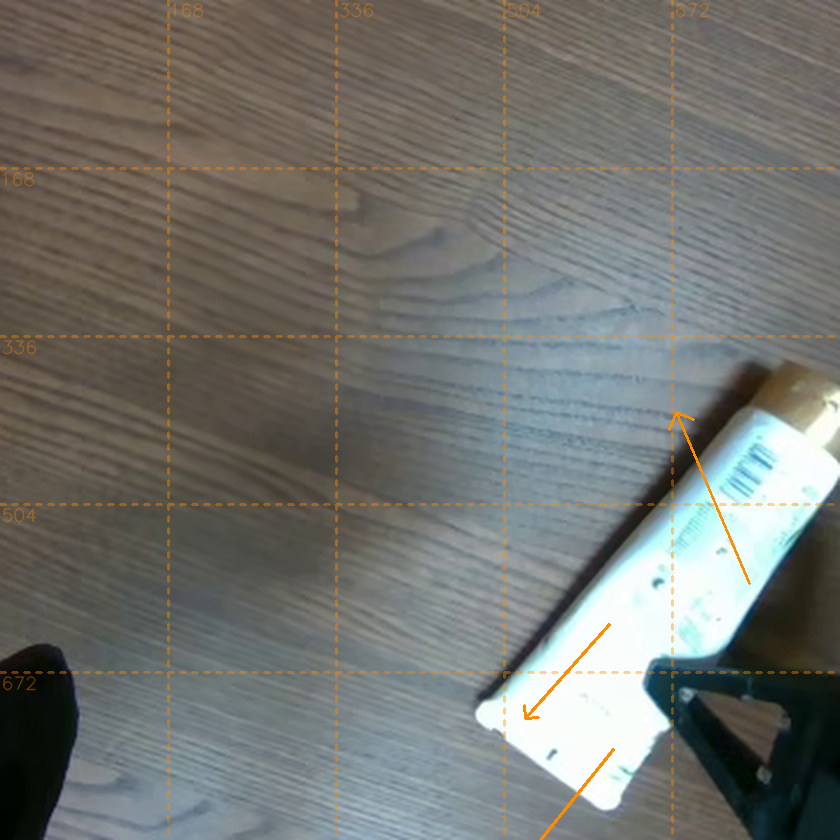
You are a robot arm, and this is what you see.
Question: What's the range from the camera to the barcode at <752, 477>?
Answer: about 323 millimeters

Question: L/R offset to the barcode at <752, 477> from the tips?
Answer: 126 millimeters to the right

